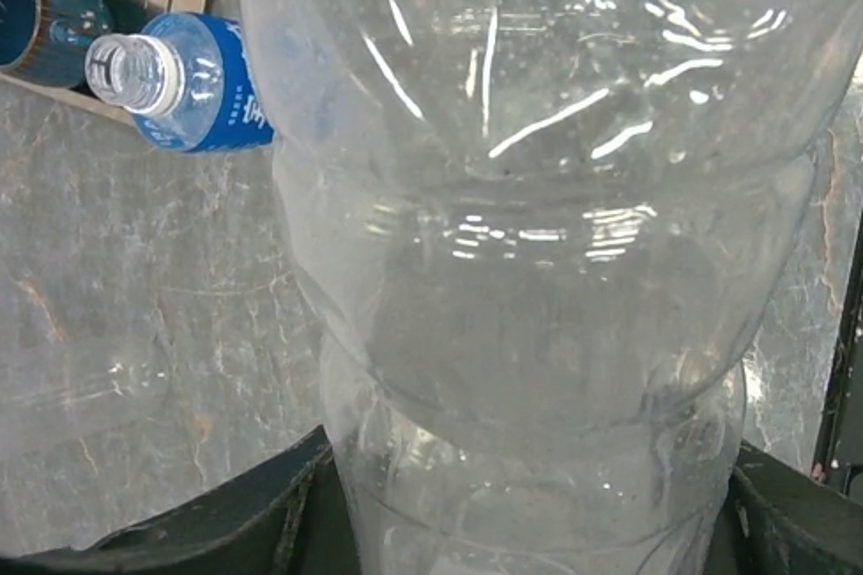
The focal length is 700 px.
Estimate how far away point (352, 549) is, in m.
0.107
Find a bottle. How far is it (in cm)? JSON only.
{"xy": [179, 75], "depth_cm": 28.0}
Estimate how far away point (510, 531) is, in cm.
8.7
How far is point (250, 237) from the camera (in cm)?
50.5
